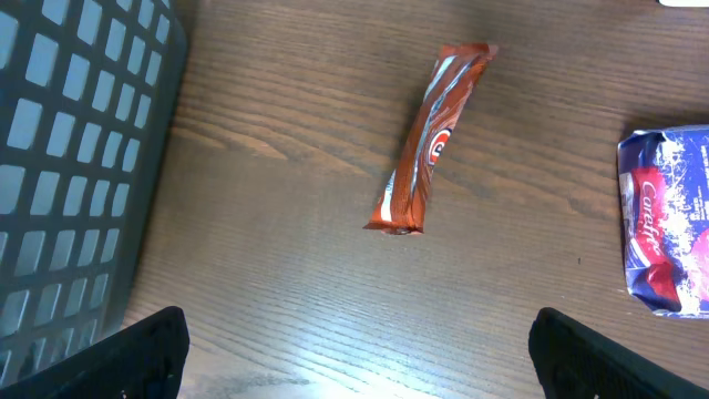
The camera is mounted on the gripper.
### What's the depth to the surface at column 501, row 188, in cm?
~30.3 cm.

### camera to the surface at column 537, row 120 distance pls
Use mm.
~305 mm.

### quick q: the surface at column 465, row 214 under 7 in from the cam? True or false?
False.

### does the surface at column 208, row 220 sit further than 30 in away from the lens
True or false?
False.

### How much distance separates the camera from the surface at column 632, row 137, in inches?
~11.1 in.

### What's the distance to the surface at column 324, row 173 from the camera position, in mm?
~323 mm.

